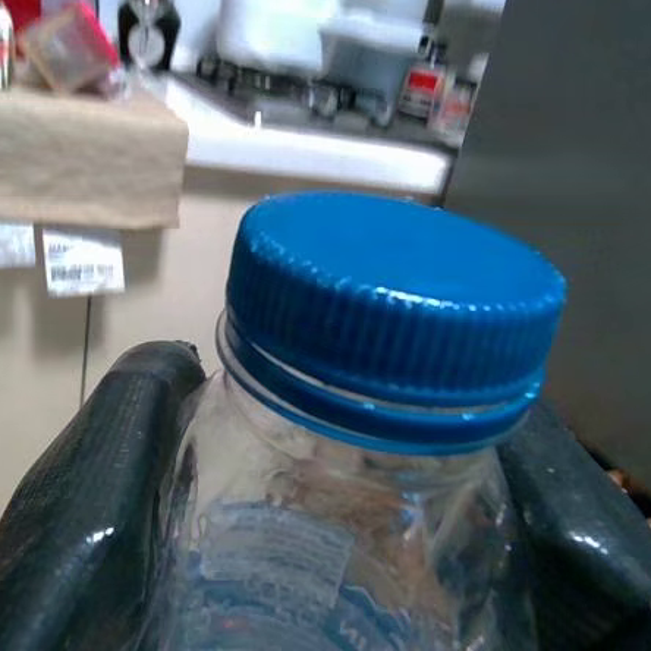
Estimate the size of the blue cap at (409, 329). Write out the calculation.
Actual size ≈ 3.4 cm
Endpoints: (228, 284), (545, 364)
Size in the image = √((545 − 228)² + (364 − 284)²) = 327 px
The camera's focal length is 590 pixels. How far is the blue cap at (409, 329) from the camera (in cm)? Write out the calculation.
Distance from the camera = focal length × actual size / size in the image = 590 × 3.4 / 327 = 6.1 cm
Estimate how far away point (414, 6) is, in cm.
96.3
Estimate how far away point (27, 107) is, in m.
0.48
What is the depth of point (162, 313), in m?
0.62
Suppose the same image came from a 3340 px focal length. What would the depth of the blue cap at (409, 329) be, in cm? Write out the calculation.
Distance from the camera = focal length × actual size / size in the image = 3340 × 3.4 / 327 = 34.7 cm
